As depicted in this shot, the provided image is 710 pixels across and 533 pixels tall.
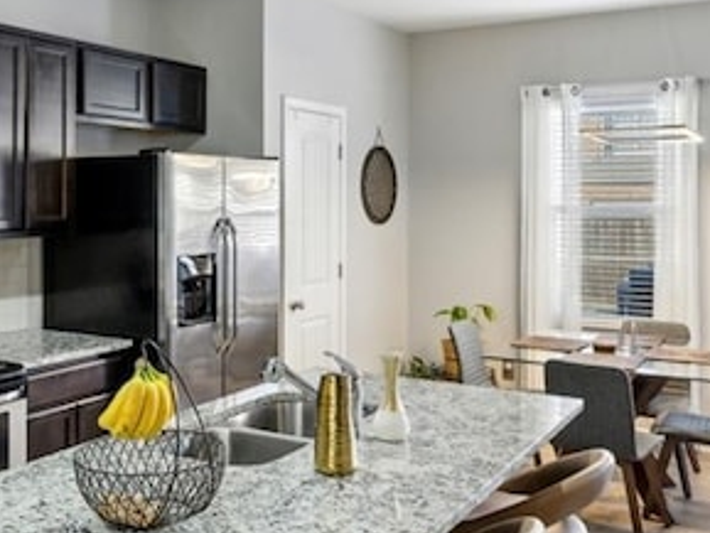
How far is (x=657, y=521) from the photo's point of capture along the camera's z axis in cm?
428

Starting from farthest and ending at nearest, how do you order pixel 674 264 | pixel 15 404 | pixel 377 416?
pixel 674 264 > pixel 15 404 > pixel 377 416

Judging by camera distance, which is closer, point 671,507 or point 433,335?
point 671,507

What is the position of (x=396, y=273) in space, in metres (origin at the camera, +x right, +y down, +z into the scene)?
(0.30, 0.05, 6.29)

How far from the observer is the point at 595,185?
5.76m

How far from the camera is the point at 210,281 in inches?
162

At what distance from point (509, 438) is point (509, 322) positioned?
12.5ft

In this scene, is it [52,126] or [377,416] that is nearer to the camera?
[377,416]

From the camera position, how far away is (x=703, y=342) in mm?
5450

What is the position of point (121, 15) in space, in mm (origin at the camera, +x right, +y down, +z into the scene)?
(-1293, -1390, 4711)

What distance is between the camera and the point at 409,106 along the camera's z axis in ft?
20.9

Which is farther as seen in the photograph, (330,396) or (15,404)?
(15,404)

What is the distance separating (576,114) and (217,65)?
2.47 m

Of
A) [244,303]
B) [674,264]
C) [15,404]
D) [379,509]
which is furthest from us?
[674,264]

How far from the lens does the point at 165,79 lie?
14.8ft

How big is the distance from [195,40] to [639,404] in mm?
3102

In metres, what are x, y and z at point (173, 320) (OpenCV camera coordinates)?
(-0.82, 0.24, 3.90)

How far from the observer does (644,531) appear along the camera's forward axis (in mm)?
4169

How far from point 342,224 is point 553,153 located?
1551mm

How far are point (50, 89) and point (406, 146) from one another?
306cm

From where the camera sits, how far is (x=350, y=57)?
5.57 meters

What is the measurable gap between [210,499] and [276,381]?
0.85 m

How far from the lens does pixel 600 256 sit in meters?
5.78
